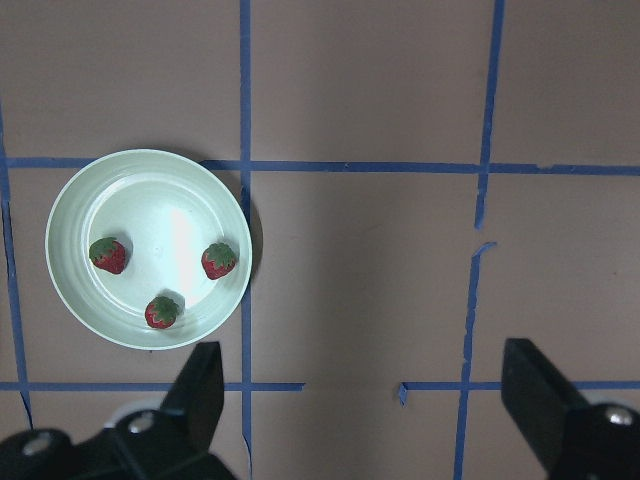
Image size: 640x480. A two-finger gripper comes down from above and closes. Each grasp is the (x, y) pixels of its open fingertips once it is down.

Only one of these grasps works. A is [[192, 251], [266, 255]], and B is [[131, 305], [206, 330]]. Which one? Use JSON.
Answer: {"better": "A", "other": "too_narrow"}

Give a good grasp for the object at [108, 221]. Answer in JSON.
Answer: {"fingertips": [[161, 357], [164, 279]]}

